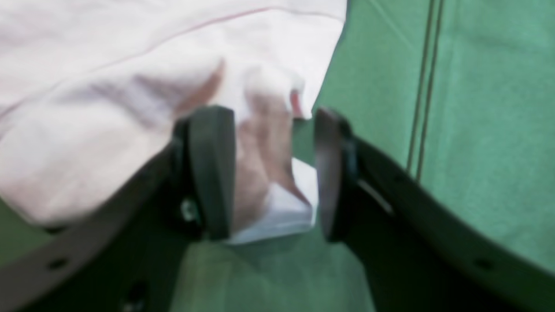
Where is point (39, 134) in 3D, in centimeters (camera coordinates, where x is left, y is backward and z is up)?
(13.0, -17.1, 1.2)

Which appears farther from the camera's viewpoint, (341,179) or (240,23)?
(240,23)

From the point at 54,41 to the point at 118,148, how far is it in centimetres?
9.2

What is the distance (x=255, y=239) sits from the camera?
0.565 feet

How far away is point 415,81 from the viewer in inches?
7.64

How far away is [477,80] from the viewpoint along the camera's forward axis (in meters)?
0.19

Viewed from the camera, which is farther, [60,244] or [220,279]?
[220,279]

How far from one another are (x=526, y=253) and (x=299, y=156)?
0.14 meters

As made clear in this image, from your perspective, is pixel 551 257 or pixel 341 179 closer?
pixel 341 179

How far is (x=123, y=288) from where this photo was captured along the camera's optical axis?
6.6cm

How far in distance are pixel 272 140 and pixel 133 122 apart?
0.08 metres

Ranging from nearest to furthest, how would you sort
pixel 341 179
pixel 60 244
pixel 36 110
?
pixel 60 244 < pixel 341 179 < pixel 36 110

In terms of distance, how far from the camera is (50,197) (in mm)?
169

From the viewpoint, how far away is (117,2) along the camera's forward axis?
203mm

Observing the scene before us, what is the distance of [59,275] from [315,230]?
14.3 centimetres

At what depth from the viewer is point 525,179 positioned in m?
0.18

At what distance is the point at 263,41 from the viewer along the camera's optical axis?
0.19m

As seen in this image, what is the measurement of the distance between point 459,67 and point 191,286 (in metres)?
0.21

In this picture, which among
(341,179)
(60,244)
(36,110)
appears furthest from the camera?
(36,110)

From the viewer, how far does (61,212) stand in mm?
168

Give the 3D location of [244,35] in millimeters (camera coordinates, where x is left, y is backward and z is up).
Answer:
(20, -192, 73)

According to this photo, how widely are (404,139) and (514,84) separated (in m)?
0.08

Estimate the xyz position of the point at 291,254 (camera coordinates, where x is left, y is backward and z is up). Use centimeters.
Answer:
(-0.8, -17.9, -5.6)
